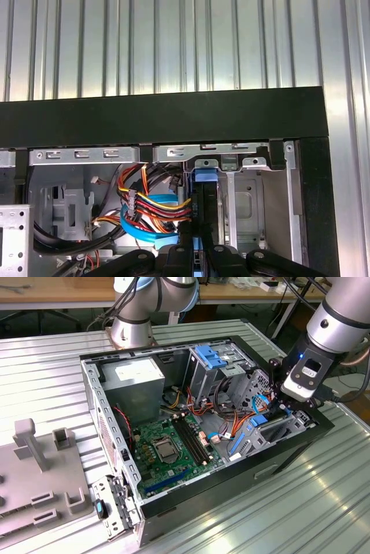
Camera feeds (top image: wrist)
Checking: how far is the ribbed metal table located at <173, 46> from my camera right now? 35 cm
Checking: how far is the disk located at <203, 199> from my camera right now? 17 cm
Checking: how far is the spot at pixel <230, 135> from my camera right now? 16 cm
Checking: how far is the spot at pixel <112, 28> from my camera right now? 36 cm
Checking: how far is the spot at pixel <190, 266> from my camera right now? 9 cm
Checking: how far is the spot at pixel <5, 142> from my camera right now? 17 cm
